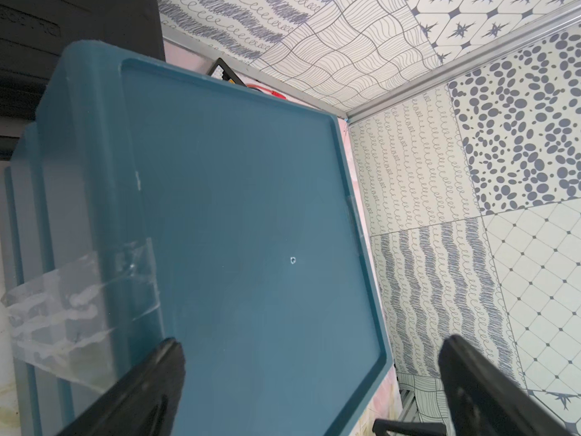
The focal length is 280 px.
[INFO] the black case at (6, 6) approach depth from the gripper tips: 18.6 cm.
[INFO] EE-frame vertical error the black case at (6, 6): Up 11.1 cm.
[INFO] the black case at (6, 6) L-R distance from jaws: Left 23.2 cm.
